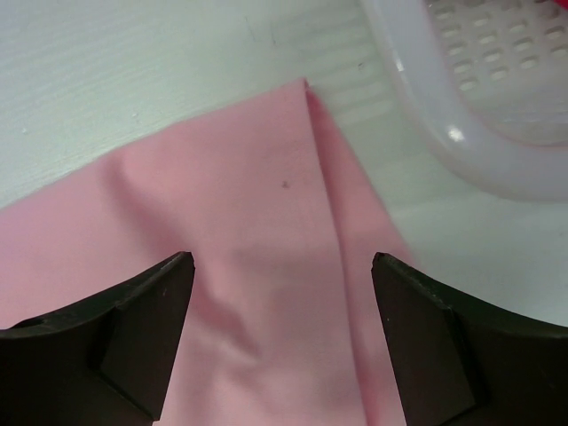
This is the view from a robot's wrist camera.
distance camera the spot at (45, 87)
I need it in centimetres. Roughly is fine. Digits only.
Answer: 19
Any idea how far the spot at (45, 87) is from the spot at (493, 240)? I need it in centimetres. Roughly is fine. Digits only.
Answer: 26
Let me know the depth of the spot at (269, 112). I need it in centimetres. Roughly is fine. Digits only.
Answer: 19
